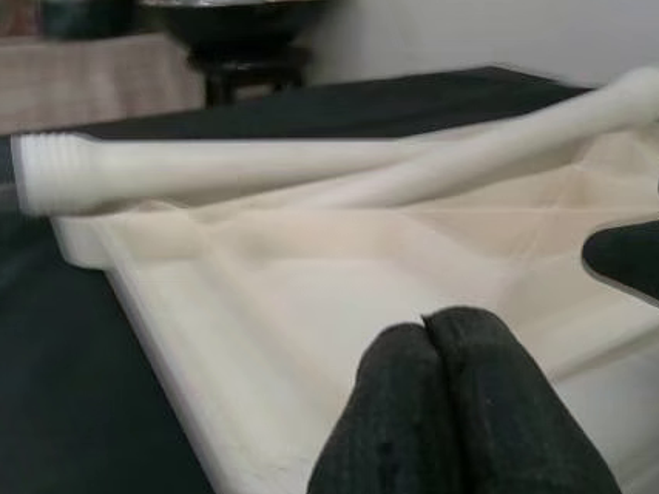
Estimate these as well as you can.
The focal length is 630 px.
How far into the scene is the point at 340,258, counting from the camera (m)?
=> Roughly 0.359 m.
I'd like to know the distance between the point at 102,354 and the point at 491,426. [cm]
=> Around 27.4 cm, point to point.
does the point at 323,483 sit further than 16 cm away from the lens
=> No
